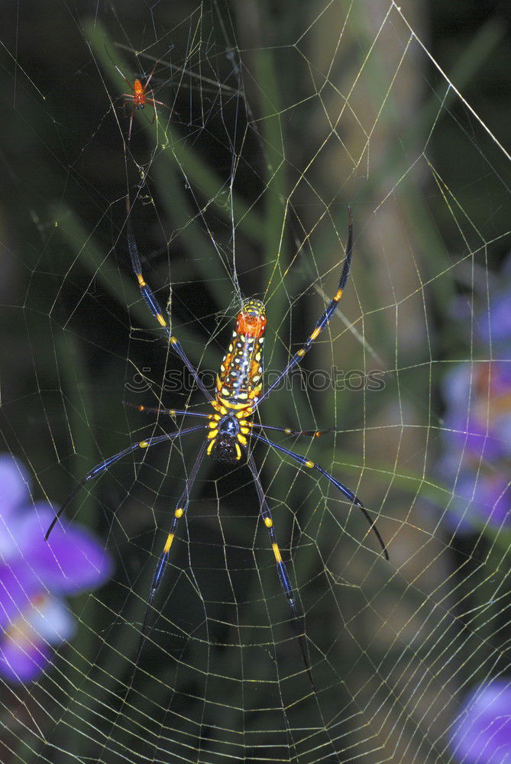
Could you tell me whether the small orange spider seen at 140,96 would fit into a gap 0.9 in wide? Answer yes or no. Yes
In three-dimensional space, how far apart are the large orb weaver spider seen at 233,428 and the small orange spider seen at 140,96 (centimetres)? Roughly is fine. Approx. 8 cm
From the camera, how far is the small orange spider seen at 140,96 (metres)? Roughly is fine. Approx. 0.18 m
